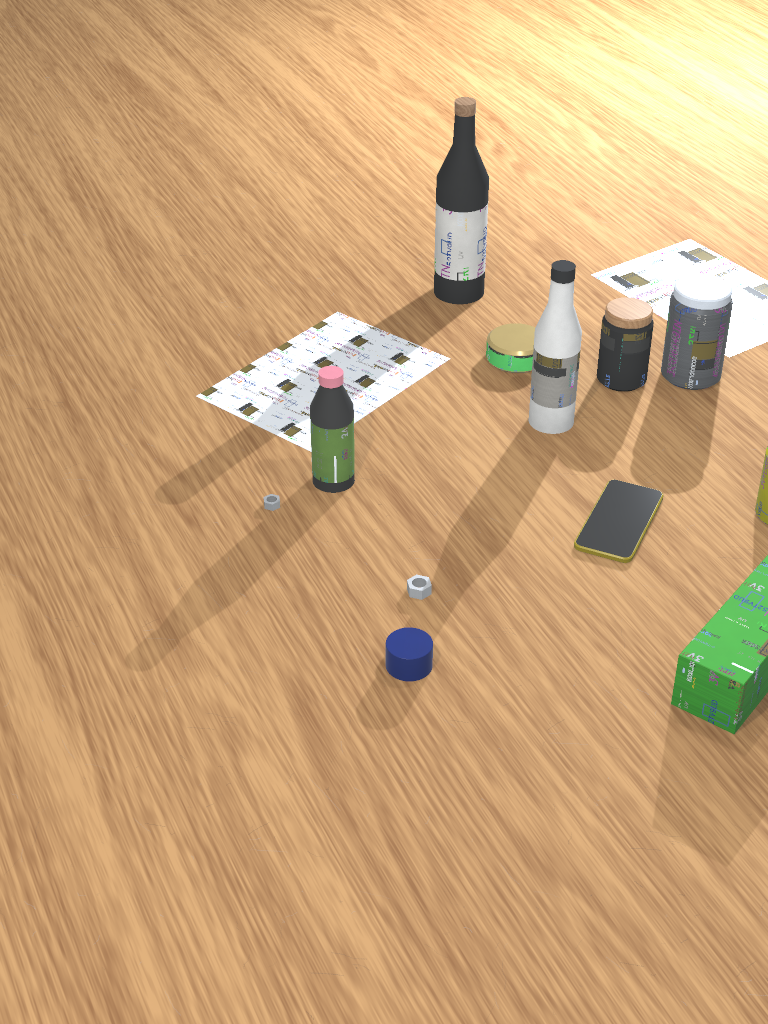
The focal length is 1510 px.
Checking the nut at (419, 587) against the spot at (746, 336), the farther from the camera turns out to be the spot at (746, 336).
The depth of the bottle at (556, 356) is 1.9 meters.
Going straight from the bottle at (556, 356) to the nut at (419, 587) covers 0.4 meters.
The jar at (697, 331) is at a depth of 2.0 meters.
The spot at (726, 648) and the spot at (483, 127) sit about 1.5 meters from each other.
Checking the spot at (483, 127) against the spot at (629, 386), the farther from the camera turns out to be the spot at (483, 127).
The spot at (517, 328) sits 2.1 meters from the camera.
